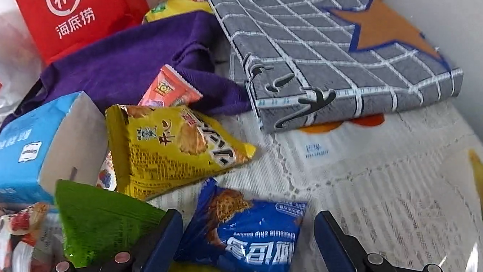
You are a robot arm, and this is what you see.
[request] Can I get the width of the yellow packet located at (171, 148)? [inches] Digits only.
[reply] 2
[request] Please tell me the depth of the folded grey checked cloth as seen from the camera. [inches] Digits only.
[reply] 7
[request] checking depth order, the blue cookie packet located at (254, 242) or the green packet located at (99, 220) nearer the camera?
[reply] green packet
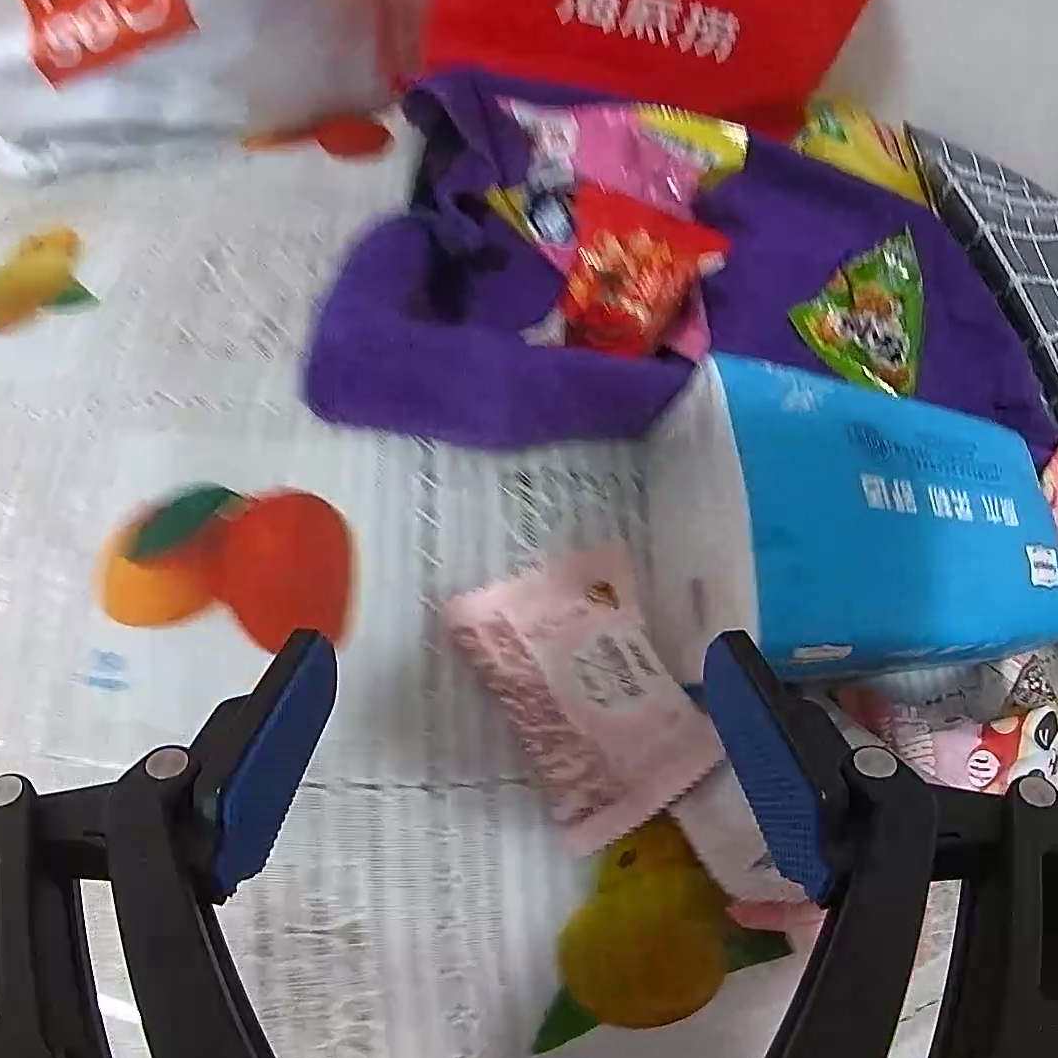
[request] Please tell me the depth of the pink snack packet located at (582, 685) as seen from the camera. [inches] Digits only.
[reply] 6
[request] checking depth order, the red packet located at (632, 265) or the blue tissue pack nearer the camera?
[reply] blue tissue pack
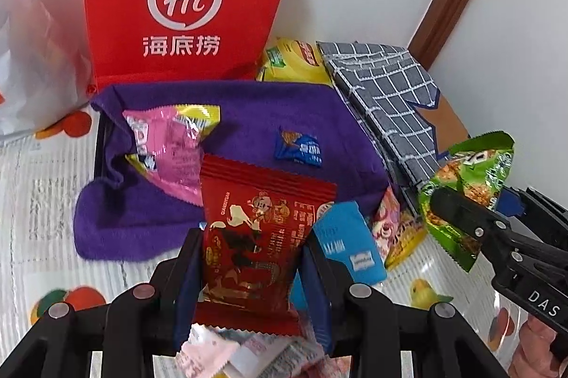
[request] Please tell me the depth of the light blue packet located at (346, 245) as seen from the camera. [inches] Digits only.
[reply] 9
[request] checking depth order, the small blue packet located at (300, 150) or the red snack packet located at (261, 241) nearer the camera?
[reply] red snack packet
